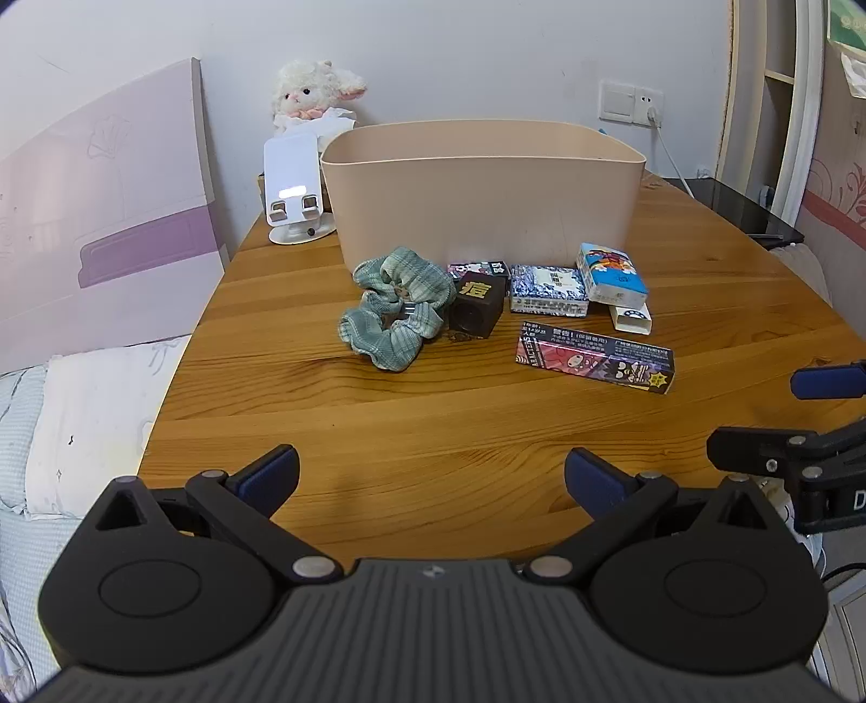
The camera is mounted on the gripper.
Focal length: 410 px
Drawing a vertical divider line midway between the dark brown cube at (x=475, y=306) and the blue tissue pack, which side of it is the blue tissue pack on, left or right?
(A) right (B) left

(A) right

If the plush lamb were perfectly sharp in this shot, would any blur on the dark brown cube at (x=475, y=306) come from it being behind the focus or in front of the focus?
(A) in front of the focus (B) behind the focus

(A) in front of the focus

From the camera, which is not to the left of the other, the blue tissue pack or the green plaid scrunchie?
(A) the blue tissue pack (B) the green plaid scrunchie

(A) the blue tissue pack

